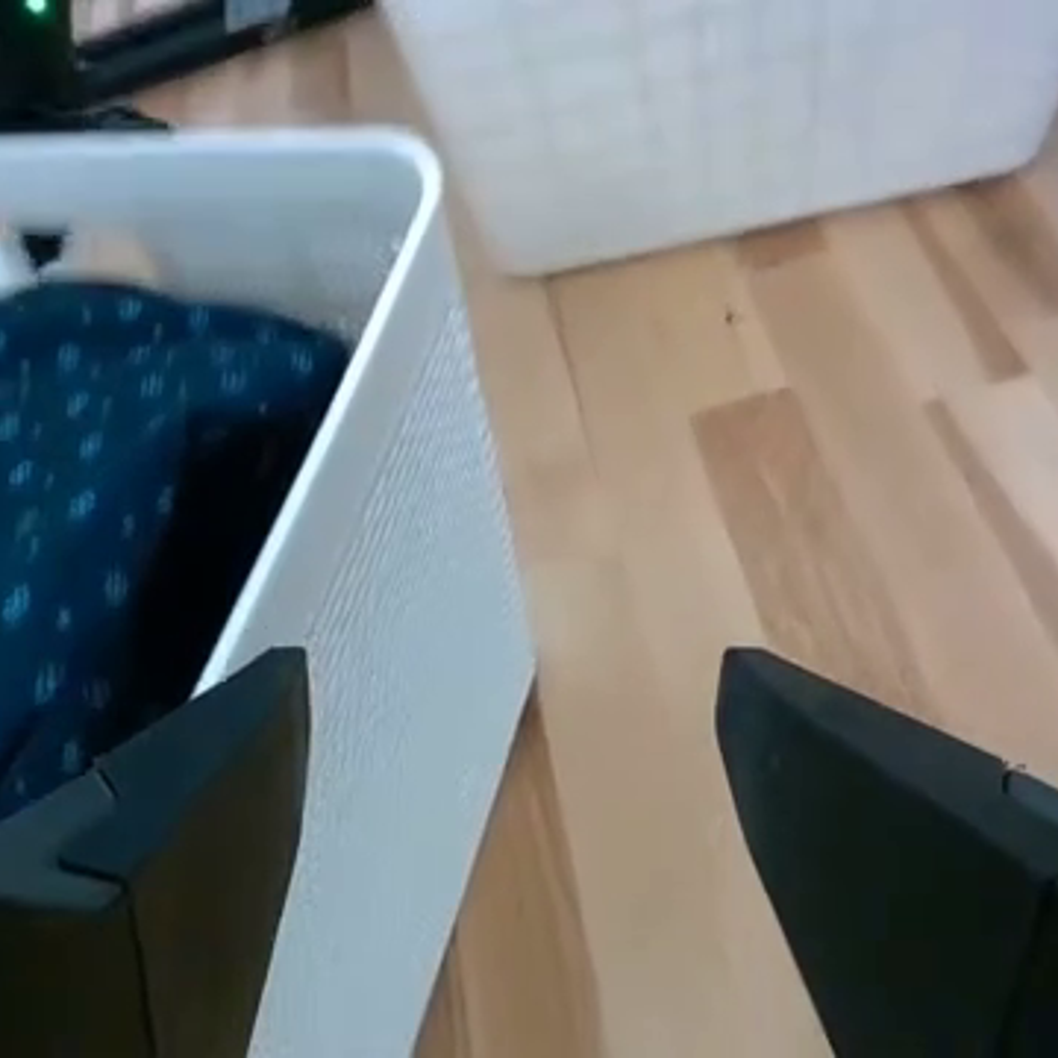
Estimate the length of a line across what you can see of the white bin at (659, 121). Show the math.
Physical span ≈ 27.4 cm
Edges: (442, 136), (1041, 136)
Span in pixels = 1041 − 442 = 599 px
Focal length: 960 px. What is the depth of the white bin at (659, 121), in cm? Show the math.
Distance = focal length × physical span ÷ span in pixels = 960 × 27.4 ÷ 599 = 43.9 cm
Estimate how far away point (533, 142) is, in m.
0.42
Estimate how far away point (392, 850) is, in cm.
24.3
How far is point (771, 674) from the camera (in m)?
0.10
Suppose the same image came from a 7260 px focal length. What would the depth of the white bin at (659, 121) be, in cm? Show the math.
Distance = focal length × physical span ÷ span in pixels = 7260 × 27.4 ÷ 599 = 332.1 cm
